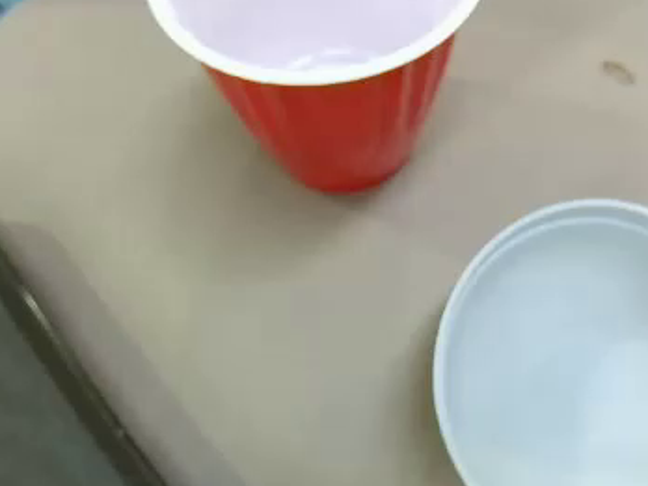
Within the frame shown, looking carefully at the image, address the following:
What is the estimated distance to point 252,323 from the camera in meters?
0.24

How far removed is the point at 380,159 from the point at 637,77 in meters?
0.15

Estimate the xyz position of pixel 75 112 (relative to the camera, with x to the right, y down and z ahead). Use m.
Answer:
(-0.103, -0.057, 0.270)

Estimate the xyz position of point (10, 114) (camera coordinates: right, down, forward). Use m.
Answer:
(-0.134, -0.059, 0.268)

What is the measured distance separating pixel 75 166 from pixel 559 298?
20.0 cm

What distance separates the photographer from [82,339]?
239mm

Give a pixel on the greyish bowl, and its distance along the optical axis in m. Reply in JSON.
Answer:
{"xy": [600, 377], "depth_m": 0.243}

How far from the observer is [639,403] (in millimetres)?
236

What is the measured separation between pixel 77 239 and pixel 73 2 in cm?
12.0

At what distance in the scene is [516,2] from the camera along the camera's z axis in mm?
302

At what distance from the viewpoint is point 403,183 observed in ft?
0.88

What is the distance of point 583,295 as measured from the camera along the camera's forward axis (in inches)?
10.00

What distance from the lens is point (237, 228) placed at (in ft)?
0.84

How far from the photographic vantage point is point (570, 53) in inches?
11.60
